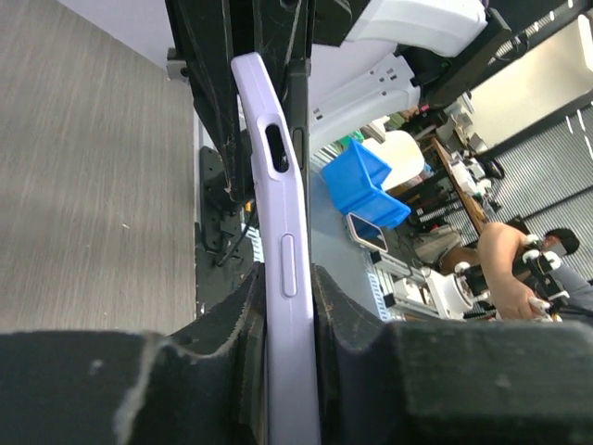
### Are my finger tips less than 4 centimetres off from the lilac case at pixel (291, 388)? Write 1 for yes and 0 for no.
0

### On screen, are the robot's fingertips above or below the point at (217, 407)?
above

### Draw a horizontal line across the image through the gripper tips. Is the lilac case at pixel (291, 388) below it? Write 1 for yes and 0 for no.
1

